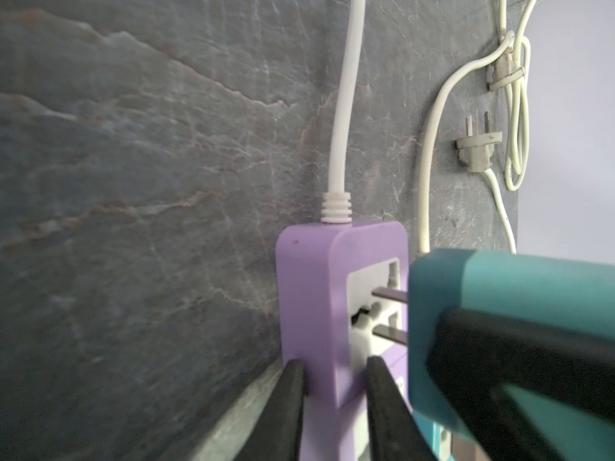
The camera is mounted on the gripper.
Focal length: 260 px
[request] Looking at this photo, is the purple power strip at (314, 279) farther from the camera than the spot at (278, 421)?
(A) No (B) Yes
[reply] B
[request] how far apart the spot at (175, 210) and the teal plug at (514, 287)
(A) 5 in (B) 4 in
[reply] B
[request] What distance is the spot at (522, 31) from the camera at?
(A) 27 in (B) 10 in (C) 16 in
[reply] B
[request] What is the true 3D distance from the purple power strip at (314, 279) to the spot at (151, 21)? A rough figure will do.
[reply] 3 in
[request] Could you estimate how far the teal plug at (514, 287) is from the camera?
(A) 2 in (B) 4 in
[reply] A
